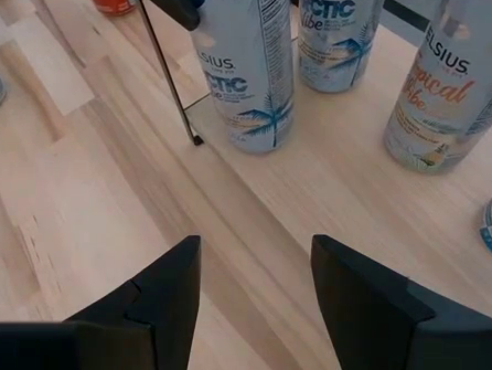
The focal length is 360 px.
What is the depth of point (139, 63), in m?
0.42
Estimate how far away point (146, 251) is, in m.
0.31
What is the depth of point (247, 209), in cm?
31.5
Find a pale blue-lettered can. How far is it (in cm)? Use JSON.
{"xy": [241, 35], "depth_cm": 18.1}
